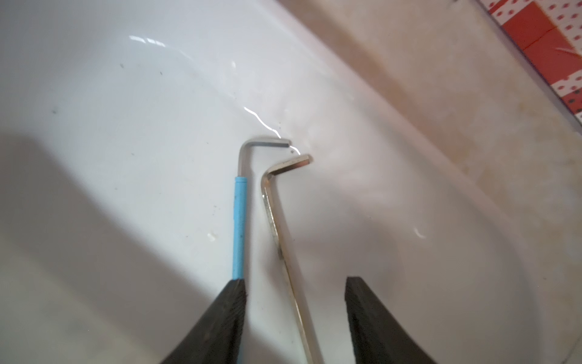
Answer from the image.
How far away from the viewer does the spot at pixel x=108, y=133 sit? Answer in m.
0.112 meters
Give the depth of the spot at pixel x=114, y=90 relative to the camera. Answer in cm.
11.4 centimeters
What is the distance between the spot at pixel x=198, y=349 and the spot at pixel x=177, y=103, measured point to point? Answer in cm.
11.2 centimeters
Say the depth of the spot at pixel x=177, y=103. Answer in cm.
11.8 centimeters
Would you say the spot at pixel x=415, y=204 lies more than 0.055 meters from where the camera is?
yes
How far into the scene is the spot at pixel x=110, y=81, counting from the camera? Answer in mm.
114 millimeters
